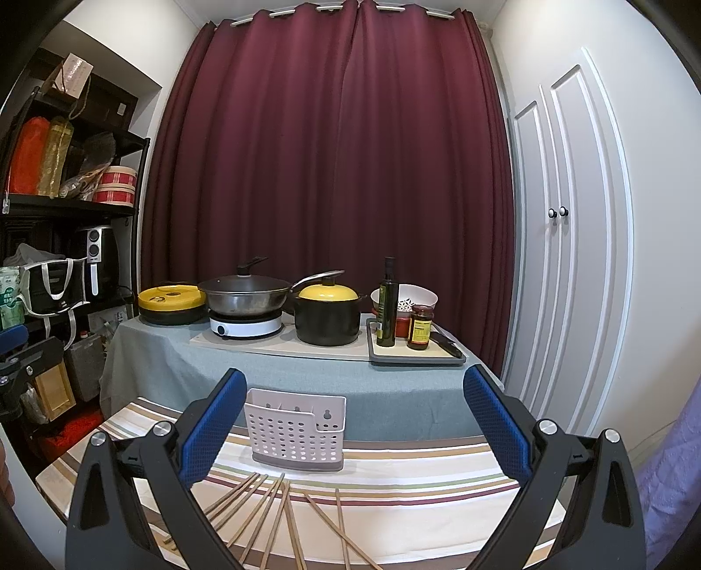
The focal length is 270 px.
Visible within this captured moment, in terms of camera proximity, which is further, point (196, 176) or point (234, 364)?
point (196, 176)

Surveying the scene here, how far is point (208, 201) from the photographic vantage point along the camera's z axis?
1.098 metres

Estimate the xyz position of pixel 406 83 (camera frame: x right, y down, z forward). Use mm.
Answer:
(260, -1036, 994)

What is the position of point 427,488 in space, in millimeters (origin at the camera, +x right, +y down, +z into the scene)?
(141, 366, 400)

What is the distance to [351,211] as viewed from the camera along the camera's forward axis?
110.9cm

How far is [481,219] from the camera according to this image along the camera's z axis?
37.92 inches

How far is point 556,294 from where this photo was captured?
0.795 meters

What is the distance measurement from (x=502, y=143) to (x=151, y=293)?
1.579 meters

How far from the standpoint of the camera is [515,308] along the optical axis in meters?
1.073

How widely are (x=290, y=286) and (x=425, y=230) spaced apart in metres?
0.628

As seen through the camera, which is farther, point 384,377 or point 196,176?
point 196,176

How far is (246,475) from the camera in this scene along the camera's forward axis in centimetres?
40.7

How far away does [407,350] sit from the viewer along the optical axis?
78.9cm

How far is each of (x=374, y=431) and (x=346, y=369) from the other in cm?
19.0

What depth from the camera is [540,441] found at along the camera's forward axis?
6.0 cm

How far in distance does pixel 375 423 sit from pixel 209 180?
1.248 metres

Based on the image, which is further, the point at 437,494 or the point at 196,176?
the point at 196,176

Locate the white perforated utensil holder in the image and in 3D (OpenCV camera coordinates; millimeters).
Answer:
(298, 434), at (-100, 251, 434)
